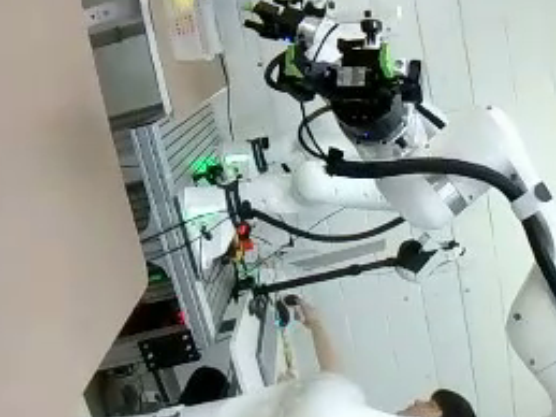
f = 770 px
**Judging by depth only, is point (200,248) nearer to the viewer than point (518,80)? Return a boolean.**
true

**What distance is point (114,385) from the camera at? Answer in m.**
about 2.26 metres

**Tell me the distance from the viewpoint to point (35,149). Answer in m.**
about 0.82 metres

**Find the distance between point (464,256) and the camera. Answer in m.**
about 3.89 metres

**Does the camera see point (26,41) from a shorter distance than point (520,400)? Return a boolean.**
true

